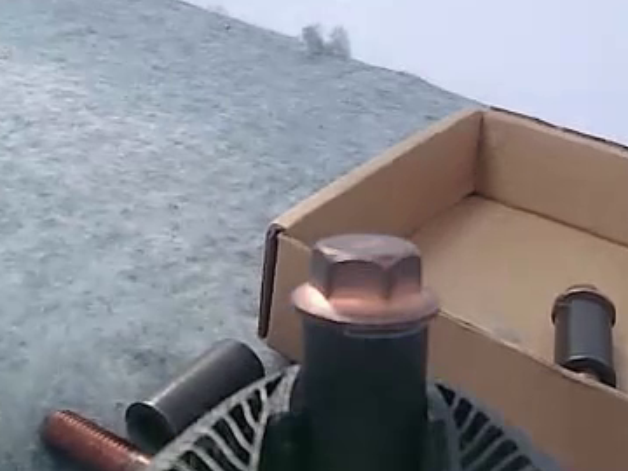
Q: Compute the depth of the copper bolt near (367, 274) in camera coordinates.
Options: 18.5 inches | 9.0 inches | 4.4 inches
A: 4.4 inches
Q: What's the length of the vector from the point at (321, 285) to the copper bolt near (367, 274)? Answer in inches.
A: 0.3 inches.
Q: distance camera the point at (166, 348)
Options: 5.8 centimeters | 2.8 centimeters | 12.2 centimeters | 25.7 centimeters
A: 25.7 centimeters
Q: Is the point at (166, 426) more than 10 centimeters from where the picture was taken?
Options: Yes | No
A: Yes
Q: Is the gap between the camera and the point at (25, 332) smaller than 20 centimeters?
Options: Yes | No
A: No
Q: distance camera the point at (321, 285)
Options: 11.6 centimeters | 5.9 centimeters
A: 11.6 centimeters
